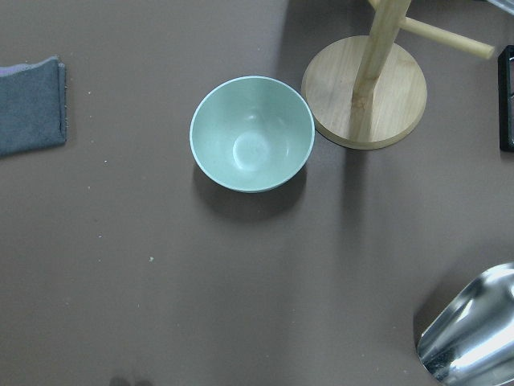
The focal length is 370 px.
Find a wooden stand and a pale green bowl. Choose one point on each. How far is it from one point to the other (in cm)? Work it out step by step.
Wooden stand: at (365, 93), depth ≈ 43.5 cm
Pale green bowl: at (251, 133), depth ≈ 44.2 cm
Difference across the image ≈ 14.1 cm
Depth difference = 44.2 − 43.5 = 0.7 cm
Straight-line distance = √(difference across the image² + depth difference²) = √(14.1² + 0.7²) = 14.1 cm
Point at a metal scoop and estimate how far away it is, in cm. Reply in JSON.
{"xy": [470, 334], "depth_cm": 36.2}
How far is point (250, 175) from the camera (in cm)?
42.7
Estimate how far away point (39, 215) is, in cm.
44.5
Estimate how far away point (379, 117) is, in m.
0.437
